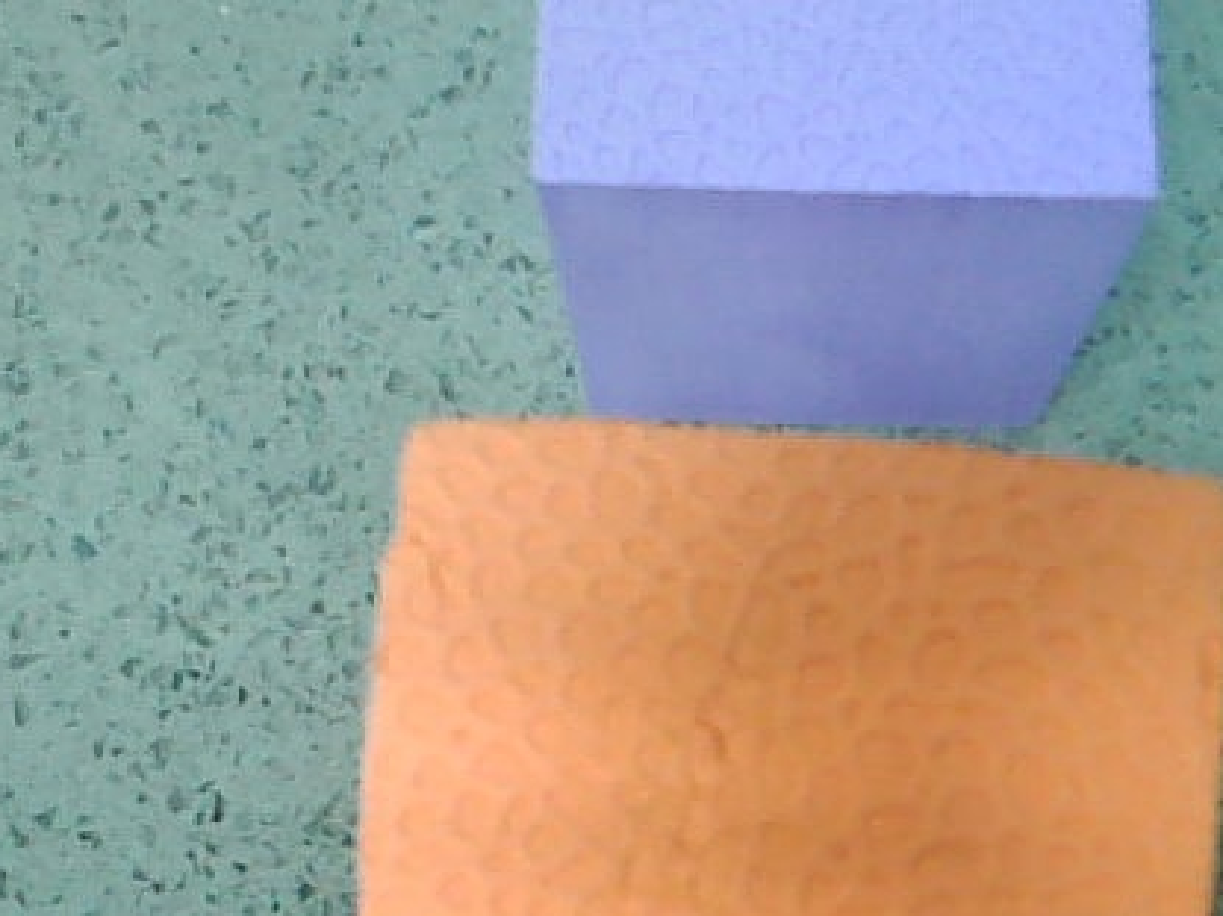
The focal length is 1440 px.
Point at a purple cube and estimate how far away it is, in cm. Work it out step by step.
Location: (835, 207)
Opposite edges: (546, 213), (1144, 213)
Span in pixels = 1144 - 546 = 598 px
Physical span ≈ 5.9 cm
Depth = focal length * physical span / span in pixels = 1440 * 5.9 / 598 = 14.2 cm
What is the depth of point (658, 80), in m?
0.142
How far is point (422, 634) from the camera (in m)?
0.097
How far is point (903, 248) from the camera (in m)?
0.149
